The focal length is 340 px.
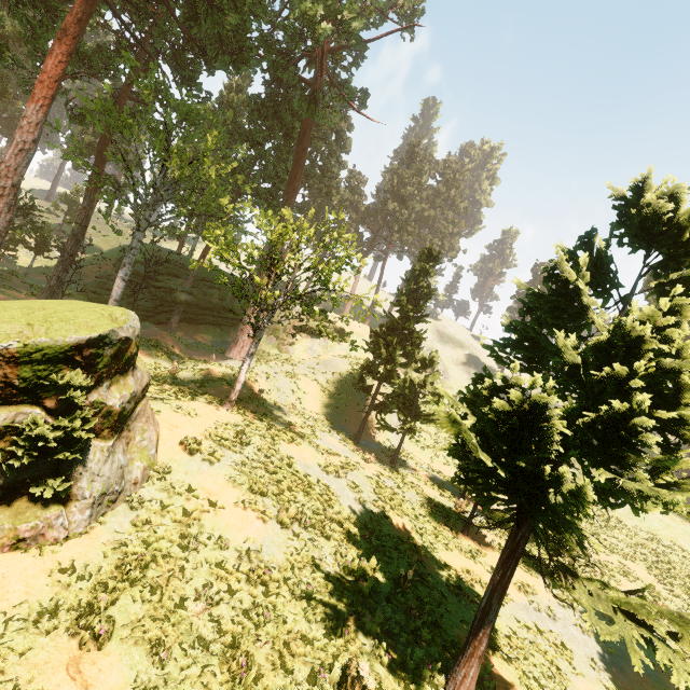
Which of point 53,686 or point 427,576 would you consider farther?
point 427,576

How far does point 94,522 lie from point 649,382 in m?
12.6

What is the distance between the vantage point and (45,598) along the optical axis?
6.55 metres

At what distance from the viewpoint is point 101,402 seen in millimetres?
8445

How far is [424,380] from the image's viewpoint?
2444cm

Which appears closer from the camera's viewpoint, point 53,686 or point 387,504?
point 53,686

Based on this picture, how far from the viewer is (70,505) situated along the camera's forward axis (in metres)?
7.99

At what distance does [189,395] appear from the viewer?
16203mm

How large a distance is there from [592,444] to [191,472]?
1093 cm

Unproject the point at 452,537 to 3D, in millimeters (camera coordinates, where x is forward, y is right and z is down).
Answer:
(16609, 5164, 9265)

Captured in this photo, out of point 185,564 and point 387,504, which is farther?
point 387,504

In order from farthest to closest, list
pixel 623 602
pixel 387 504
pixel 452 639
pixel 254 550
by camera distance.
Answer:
1. pixel 387 504
2. pixel 452 639
3. pixel 254 550
4. pixel 623 602

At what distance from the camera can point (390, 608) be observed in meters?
10.4

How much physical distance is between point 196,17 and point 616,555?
153 ft

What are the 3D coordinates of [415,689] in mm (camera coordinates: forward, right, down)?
(7918, 1621, 7906)

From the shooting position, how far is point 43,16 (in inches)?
754

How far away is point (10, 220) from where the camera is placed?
17.6 m

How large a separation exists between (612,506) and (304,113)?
27.9 meters

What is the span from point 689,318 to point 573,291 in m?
2.46

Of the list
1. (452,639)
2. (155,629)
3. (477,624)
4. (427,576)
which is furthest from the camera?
(427,576)

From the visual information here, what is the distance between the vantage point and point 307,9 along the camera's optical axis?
18531mm

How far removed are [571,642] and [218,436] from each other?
53.3ft

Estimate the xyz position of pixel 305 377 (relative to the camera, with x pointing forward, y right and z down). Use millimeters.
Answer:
(30656, -3497, 2922)
